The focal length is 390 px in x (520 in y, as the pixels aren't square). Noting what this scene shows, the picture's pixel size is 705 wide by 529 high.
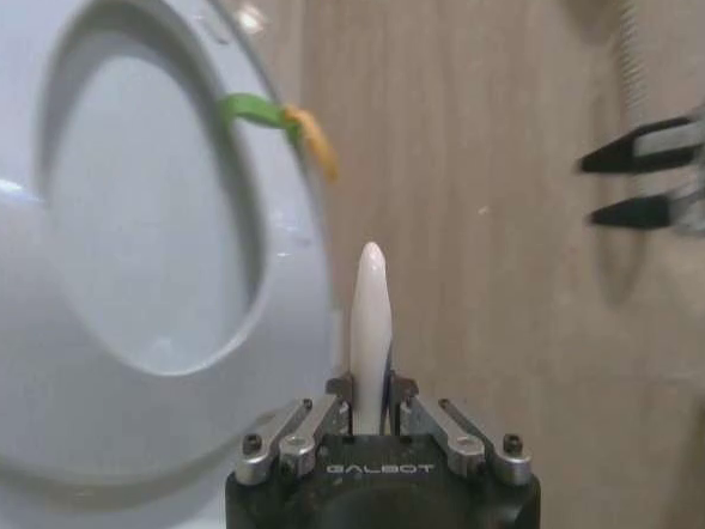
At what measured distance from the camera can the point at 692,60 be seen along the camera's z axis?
0.548 metres

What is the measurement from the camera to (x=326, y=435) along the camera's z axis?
14.0cm

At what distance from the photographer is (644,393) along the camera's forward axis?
0.538 meters

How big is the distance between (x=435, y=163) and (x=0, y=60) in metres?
0.647

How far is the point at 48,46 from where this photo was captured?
1.058ft

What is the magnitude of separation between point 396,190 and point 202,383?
559 millimetres

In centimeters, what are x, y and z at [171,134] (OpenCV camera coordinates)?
(-21.0, -11.3, 45.3)

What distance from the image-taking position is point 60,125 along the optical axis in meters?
0.364

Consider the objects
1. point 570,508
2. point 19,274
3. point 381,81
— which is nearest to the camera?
point 19,274

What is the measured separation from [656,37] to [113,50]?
28.90 inches

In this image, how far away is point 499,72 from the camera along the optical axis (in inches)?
28.18

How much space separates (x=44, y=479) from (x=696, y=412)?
2.325ft

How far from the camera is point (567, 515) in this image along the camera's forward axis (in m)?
0.577

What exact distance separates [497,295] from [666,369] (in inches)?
9.58

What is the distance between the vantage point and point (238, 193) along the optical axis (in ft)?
1.555

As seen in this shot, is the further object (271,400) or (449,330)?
(449,330)

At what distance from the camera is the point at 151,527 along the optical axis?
0.342 m

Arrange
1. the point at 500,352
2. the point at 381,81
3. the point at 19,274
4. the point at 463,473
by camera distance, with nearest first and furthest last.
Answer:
the point at 463,473 < the point at 19,274 < the point at 500,352 < the point at 381,81

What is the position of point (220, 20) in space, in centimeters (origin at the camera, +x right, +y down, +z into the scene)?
(-17.2, -23.8, 51.0)

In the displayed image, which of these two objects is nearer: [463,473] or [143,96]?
[463,473]

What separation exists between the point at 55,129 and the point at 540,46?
27.73 inches

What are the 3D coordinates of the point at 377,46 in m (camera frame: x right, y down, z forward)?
(0.058, -0.380, 0.905)

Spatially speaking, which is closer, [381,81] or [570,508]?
[570,508]
